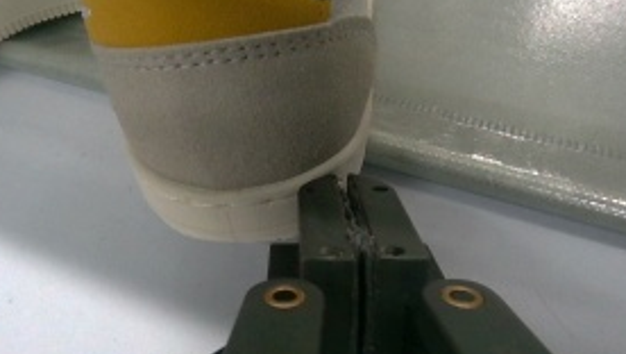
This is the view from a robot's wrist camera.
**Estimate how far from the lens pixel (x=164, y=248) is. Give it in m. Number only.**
0.140

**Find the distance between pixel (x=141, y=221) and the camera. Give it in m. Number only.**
0.146

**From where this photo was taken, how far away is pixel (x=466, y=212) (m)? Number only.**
0.138

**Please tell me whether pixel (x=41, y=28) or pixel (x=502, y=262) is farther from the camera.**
pixel (x=41, y=28)

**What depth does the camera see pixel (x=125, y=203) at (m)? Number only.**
0.150

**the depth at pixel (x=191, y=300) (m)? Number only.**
0.131

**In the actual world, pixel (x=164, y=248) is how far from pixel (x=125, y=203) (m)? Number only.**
0.022

